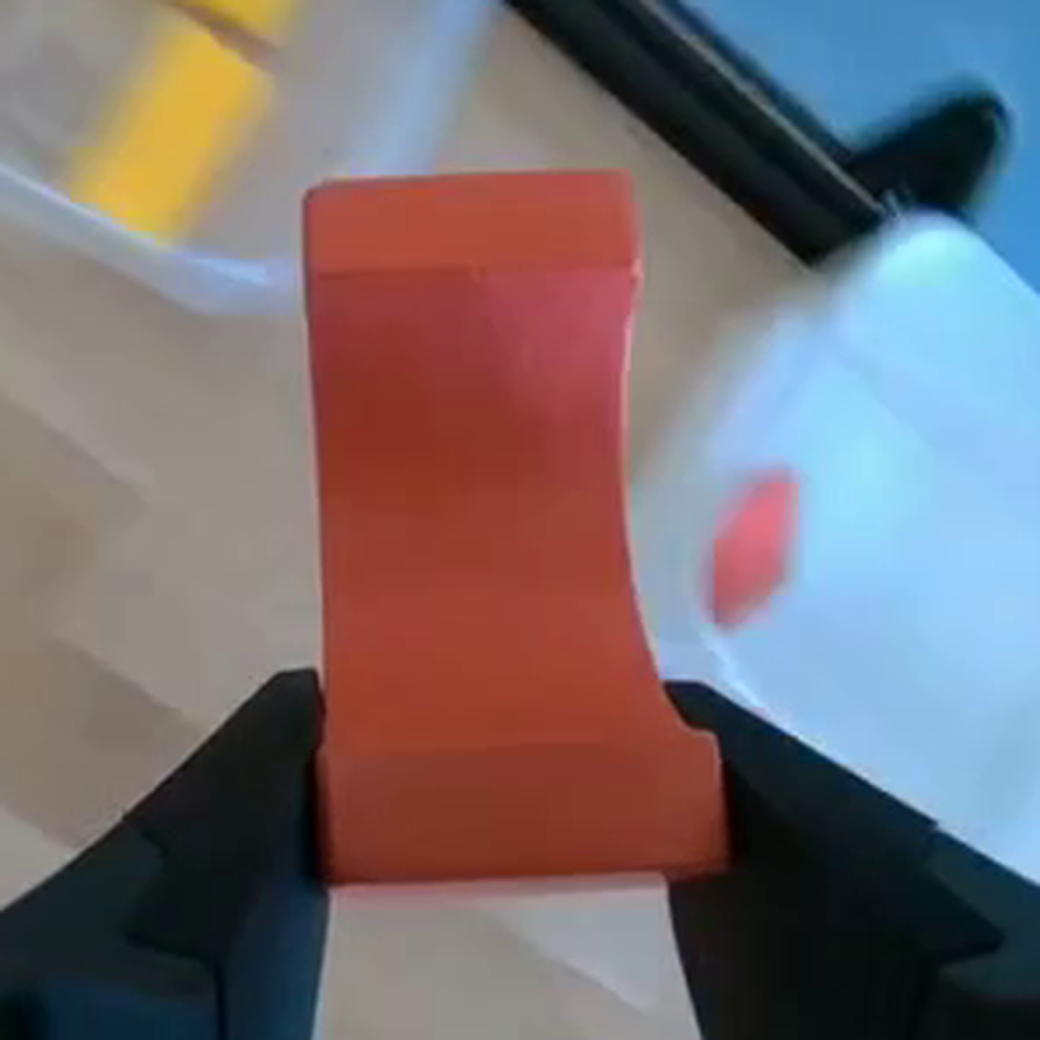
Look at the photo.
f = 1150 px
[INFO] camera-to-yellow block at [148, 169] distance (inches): 12
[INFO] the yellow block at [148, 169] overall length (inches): 2
